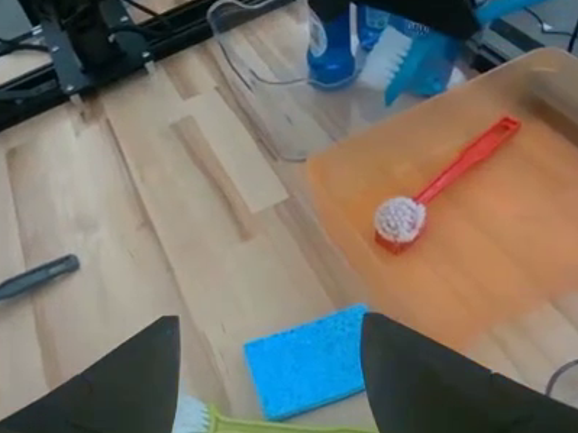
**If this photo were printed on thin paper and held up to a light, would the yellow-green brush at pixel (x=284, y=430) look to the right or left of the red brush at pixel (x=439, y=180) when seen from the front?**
left

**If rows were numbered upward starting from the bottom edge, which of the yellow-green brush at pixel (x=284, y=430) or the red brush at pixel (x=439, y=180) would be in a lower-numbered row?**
the yellow-green brush

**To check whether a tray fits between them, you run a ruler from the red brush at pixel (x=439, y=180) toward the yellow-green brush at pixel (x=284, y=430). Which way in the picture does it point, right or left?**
left

